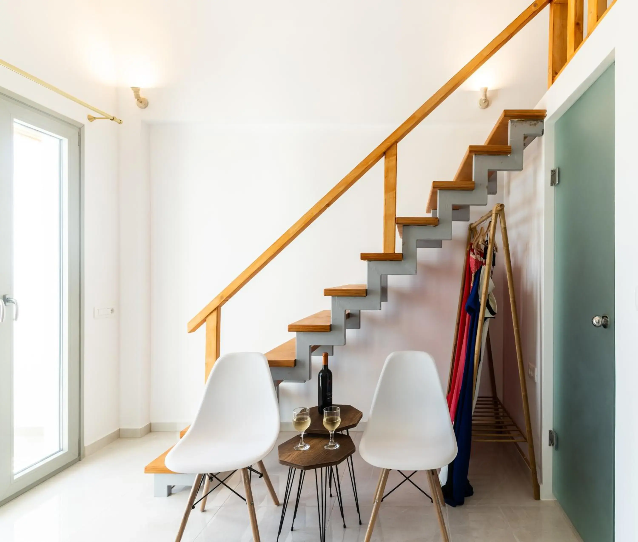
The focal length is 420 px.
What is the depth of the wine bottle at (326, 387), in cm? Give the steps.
Edges: (323, 352), (323, 413)
Real size ~ 36.0 cm
Size in pixels = 413 - 352 = 61 px
Distance from the camera = focal length * real size / size in pixels = 420 * 36.0 / 61 = 247.9 cm
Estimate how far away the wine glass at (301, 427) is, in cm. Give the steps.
Edges: (301, 407), (301, 450)
Real size ~ 21.1 cm
Size in pixels = 450 - 407 = 43 px
Distance from the camera = focal length * real size / size in pixels = 420 * 21.1 / 43 = 206.1 cm
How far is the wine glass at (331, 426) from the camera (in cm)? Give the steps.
Edges: (332, 405), (332, 450)
Real size ~ 21.7 cm
Size in pixels = 450 - 405 = 45 px
Distance from the camera = focal length * real size / size in pixels = 420 * 21.7 / 45 = 202.5 cm
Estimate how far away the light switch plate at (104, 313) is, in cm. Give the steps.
Edges: (93, 313), (114, 312)
Real size ~ 17.0 cm
Size in pixels = sqrt((114 - 93)**2 + (313 - 312)**2) = 21 px
Distance from the camera = focal length * real size / size in pixels = 420 * 17.0 / 21 = 340.0 cm
